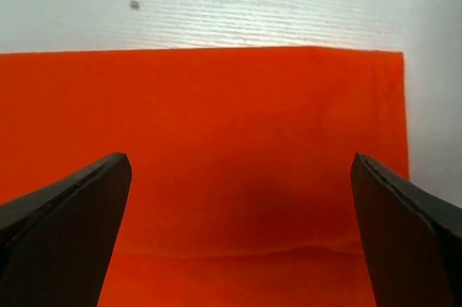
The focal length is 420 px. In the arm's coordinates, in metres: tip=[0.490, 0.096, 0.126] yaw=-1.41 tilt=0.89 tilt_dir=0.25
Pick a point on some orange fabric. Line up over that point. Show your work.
Orange fabric: pixel (237, 270)
Spot straight below the gripper: (266, 143)
Error right in the image: about -0.018 m
Error up in the image: about -0.081 m
Image right, in the arm's axes = (cos(yaw), sin(yaw)) = (cos(-1.41), sin(-1.41)) = (0.160, -0.987)
Image up, in the arm's axes = (-sin(yaw), cos(yaw)) = (0.987, 0.160)
Move = error right * image right + error up * image up = -0.018 * (0.160, -0.987) + (-0.081) * (0.987, 0.160) = (-0.083, 0.005) m
New position = tip + move = (0.490, 0.096) + (-0.083, 0.005) = (0.407, 0.101) m
Length of the move = sqrt((-0.083)^2 + 0.005^2) = 0.083 m
Lined up already (within 0.02 m)? 0.083 >= 0.02, so no
